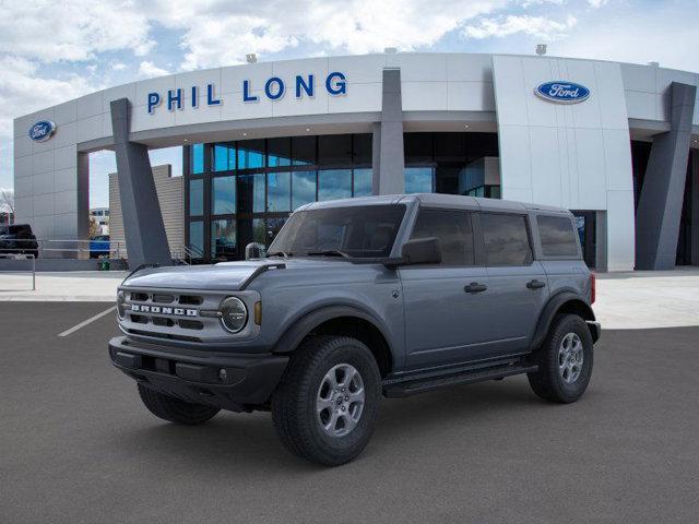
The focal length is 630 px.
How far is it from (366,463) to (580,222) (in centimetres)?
2733

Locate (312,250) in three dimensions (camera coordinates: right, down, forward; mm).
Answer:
(-314, -98, 5371)

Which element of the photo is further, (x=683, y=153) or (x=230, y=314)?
(x=683, y=153)

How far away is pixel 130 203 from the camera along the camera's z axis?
30.0m

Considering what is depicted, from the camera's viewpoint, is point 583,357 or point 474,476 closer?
point 474,476

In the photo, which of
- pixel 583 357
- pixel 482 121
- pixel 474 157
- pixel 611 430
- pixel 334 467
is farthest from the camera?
pixel 474 157

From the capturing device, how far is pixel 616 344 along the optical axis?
31.8 ft

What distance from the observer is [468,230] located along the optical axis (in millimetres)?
5531

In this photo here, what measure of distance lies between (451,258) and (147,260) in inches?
1056

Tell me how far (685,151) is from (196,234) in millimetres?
25929

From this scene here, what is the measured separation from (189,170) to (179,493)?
3467 cm

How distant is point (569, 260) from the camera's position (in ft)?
21.3

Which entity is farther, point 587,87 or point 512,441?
point 587,87

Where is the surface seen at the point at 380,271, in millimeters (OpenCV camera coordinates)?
(234, 70, 4703)

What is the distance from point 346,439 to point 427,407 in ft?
6.08

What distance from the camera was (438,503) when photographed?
11.9 ft

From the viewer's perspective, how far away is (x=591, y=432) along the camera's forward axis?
16.6 ft

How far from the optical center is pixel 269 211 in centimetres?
3344

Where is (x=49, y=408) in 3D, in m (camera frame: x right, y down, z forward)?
(-2.79, 1.37, 5.82)

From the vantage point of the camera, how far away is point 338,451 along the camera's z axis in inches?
166

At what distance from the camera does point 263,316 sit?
157 inches

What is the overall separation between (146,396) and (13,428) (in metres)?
1.12

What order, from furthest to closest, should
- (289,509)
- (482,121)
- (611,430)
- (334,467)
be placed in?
(482,121)
(611,430)
(334,467)
(289,509)
